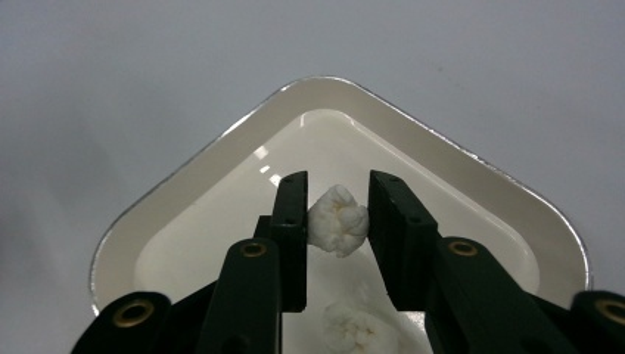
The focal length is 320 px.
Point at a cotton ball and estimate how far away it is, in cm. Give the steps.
Position in the image: (336, 217)
Opposite edges: (315, 203), (358, 246)
Size in the image = √((358 − 315)² + (246 − 203)²) = 61 px
Real size ≈ 1.8 cm
Distance = focal length × real size / size in the image = 320 × 1.8 / 61 = 9.4 cm
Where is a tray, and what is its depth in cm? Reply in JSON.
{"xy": [325, 129], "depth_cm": 17.1}
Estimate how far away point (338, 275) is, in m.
0.131
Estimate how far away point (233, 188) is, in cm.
16.2
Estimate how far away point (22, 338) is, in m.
0.142
